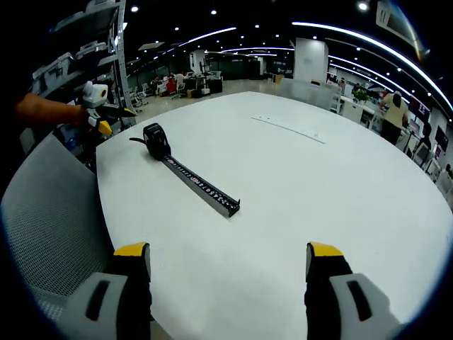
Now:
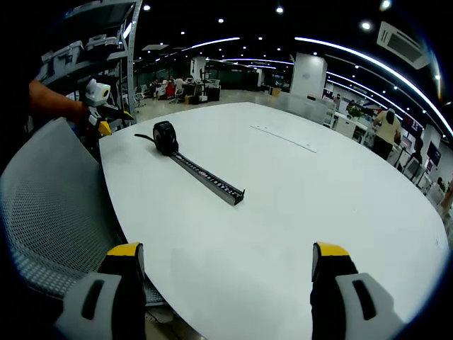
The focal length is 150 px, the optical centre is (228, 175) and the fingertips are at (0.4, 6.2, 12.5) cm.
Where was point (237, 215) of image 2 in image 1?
[233, 228]
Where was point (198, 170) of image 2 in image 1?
[190, 176]
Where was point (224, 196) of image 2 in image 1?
[218, 206]
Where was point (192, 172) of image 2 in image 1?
[184, 178]
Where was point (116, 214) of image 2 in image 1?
[107, 227]
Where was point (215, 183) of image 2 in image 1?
[208, 191]
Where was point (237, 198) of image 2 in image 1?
[232, 210]
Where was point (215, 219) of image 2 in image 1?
[207, 235]
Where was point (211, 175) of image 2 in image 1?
[204, 181]
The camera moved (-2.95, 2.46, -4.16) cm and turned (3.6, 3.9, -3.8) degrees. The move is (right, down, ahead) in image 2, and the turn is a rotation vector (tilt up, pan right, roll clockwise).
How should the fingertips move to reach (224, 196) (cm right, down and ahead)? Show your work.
In image 1: (218, 206)
Lens distortion: small
With the camera's turn undone = (218, 206) rotated by (-3.6, -3.9, 3.8) degrees = (205, 215)
Shift in x = 205 - 224 = -19 px
Pixels from centre = 205 - 228 = -23 px
Depth = (focal length * move right - pixels from centre * move ahead) / shift = (150 * (-2.95) - (-23) * (-4.16)) / (-19) = (-442.5 - 95.68) / (-19) = -538.18 / (-19) = 28.3 cm
Right of the camera = (x - centre x) * depth / focal length = (224 - 228) * 28.3 / 150 = -0.8 cm
Down from the camera = (y - centre y) * depth / focal length = (196 - 175) * 28.3 / 150 = 4.0 cm
Offset = (right, down, depth) - fingertips = (-0.8, 4.0, 28.3) - (0.4, 6.2, 12.5) = (-1.2, -2.2, 15.8) cm
If I closed now, would that point be between the fingertips? no
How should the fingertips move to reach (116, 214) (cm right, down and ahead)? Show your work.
In image 1: (107, 227)
Lens distortion: too large to triangulate
Depth: about 21.8 cm
Right of the camera: about -21.2 cm
Down from the camera: about 7.4 cm
Offset = (right, down, depth) - fingertips = (-21.2, 7.4, 21.8) - (0.4, 6.2, 12.5) = (-21.6, 1.2, 9.3) cm
If I closed now, would that point be between the fingertips? no
